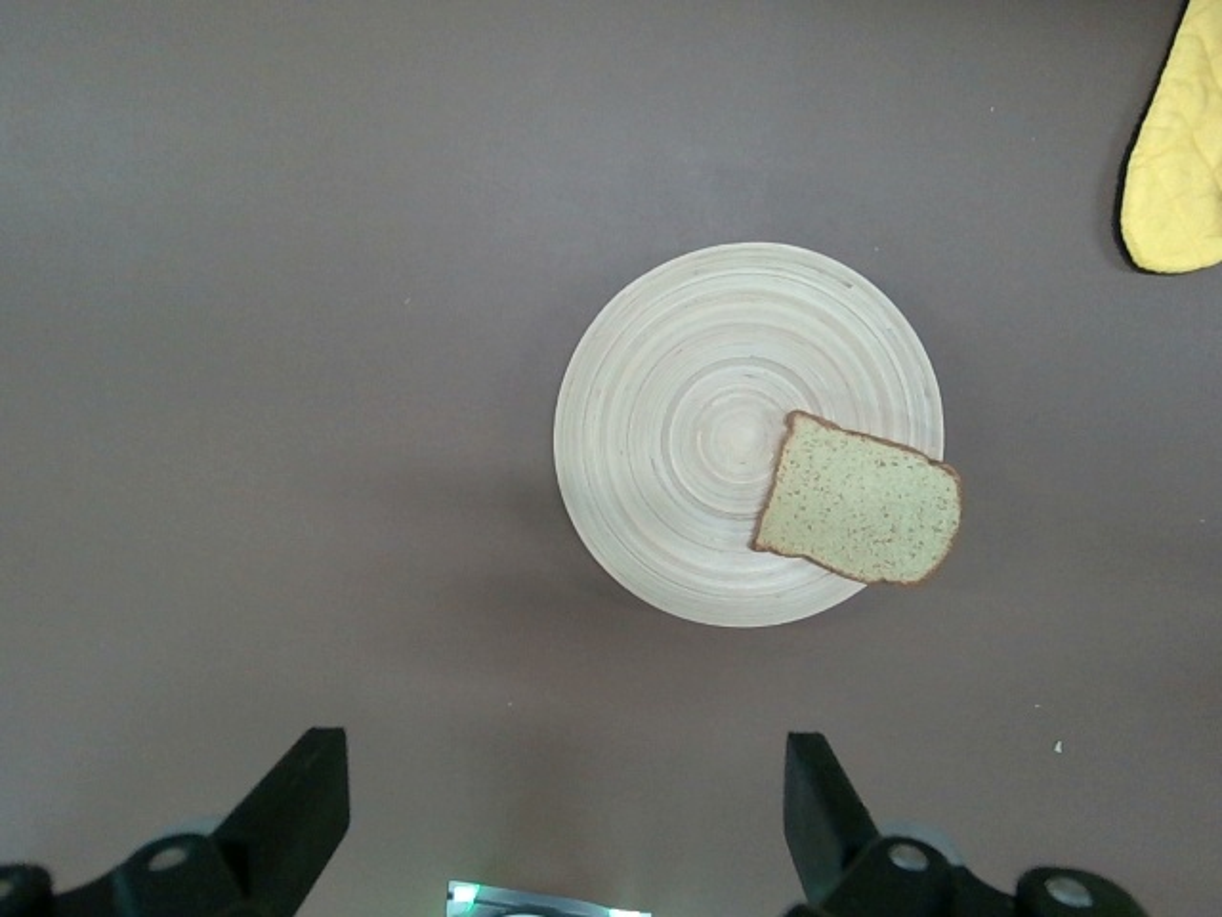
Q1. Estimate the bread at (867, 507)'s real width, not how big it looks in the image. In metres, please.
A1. 0.139 metres

